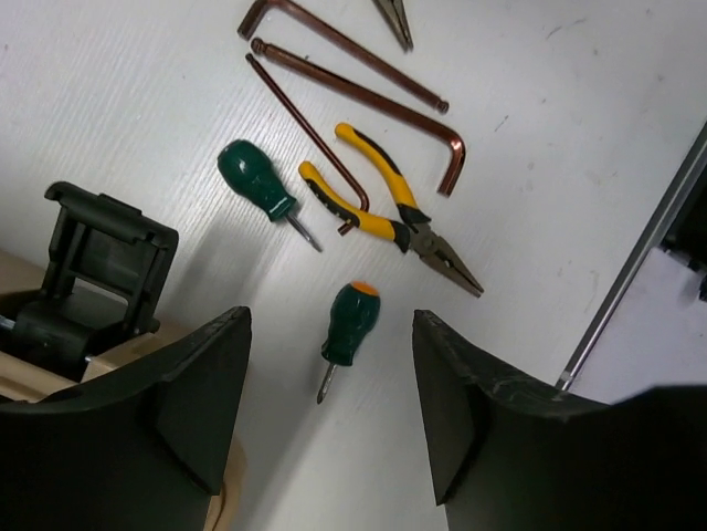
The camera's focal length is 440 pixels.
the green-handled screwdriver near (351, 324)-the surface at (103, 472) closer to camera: surface at (103, 472)
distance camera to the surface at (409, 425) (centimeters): 34.3
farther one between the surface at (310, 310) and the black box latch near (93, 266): surface at (310, 310)
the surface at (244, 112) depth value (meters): 0.318
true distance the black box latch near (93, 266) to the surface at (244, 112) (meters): 0.172
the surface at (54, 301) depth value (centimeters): 18.6
